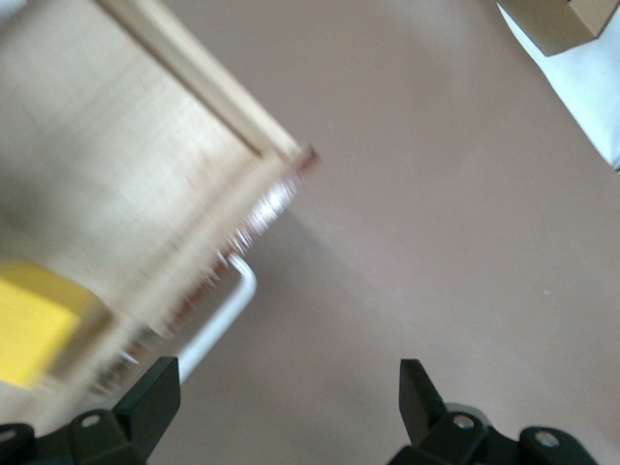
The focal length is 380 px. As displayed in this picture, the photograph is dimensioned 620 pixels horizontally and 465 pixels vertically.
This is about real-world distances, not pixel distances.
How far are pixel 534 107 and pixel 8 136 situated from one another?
0.569 metres

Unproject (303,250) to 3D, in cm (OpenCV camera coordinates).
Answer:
(-1.0, 1.5, 42.2)

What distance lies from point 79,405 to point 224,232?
0.471ft

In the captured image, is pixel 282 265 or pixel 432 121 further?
pixel 432 121

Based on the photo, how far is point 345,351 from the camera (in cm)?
44.7

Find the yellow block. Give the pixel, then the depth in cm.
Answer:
(30, 331), 20.0 cm

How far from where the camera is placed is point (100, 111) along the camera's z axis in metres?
0.243

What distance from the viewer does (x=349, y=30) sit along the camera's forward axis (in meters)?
0.418

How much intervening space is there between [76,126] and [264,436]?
364 mm

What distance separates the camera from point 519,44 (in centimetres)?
48.7

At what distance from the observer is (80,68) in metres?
0.235

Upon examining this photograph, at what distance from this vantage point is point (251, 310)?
40.9 cm

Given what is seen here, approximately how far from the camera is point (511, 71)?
48.7cm

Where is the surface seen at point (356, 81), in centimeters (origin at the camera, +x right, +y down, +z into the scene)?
(4.9, -17.6, 42.5)

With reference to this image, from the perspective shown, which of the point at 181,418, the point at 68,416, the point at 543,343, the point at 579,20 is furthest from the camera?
the point at 543,343

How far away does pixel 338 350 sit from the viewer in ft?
1.456

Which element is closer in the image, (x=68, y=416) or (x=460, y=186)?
(x=68, y=416)

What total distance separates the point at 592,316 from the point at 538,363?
121 millimetres
